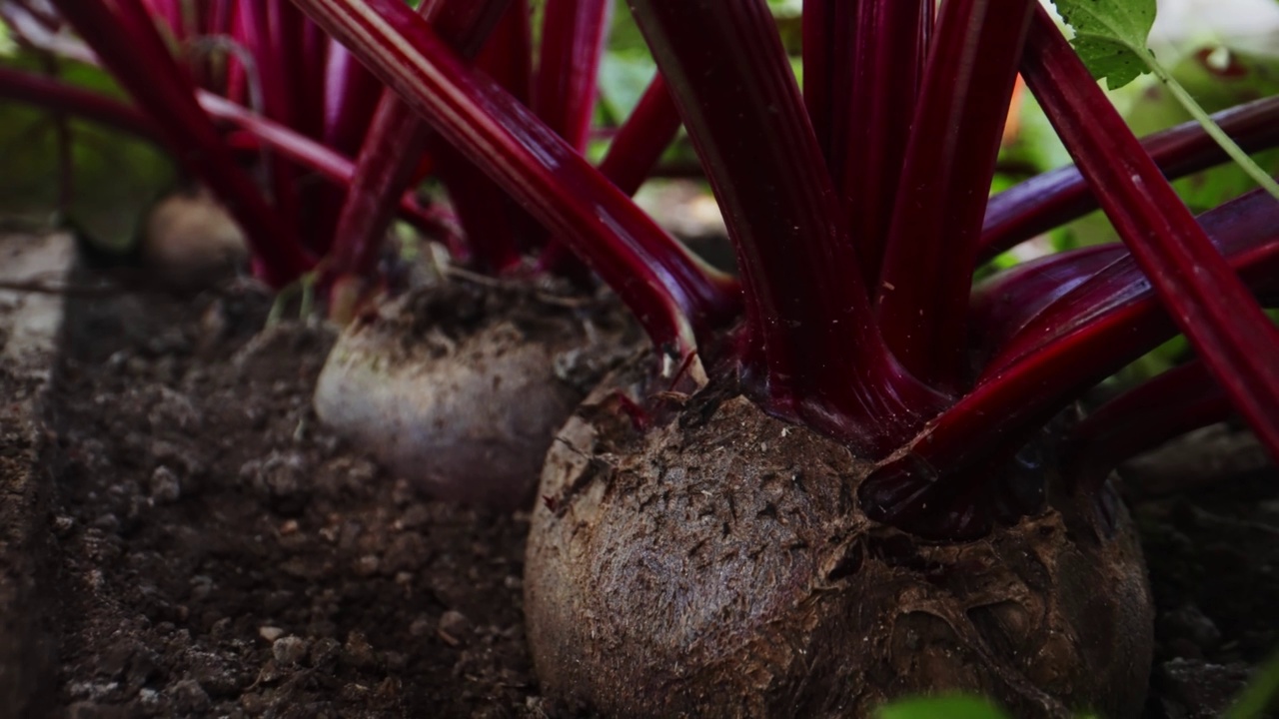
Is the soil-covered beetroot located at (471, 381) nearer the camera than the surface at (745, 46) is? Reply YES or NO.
NO

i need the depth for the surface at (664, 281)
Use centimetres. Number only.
24.8

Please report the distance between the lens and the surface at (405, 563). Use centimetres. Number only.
28.6

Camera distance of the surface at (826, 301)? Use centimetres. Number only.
21.8

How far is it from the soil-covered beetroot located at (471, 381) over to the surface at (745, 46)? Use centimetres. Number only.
12.8

